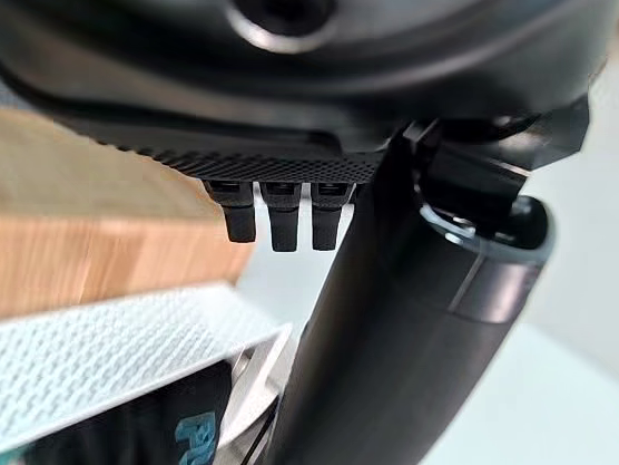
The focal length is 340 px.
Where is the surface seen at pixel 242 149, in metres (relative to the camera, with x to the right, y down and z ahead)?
(-0.014, -0.017, 0.069)

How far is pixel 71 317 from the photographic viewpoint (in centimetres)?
34.6

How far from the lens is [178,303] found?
16.58 inches

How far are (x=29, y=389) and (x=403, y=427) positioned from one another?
0.332m

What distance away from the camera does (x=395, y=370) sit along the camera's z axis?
6.3 cm

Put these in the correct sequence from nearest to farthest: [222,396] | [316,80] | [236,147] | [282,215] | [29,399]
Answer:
[316,80] → [236,147] → [282,215] → [29,399] → [222,396]

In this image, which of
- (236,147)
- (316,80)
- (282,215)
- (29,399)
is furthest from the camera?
(29,399)

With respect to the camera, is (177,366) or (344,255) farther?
(177,366)

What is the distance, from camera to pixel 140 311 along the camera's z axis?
38.6 centimetres

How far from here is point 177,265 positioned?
0.435 m

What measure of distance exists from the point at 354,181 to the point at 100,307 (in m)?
0.374

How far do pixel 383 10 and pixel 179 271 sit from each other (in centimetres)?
44.5

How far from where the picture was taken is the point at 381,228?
0.198 ft

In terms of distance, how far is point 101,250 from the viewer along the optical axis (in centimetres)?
35.7

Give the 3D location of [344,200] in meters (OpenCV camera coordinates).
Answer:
(0.015, -0.014, 0.145)

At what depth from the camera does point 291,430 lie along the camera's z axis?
0.266ft

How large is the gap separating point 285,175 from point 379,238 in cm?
4.4

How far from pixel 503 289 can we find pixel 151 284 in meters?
0.435

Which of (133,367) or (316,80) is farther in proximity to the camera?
(133,367)

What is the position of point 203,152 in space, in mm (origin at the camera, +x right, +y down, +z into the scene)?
(-22, -16, 71)

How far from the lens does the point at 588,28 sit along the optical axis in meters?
0.041

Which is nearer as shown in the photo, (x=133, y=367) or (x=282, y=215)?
(x=282, y=215)

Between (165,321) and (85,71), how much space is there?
38.5 cm
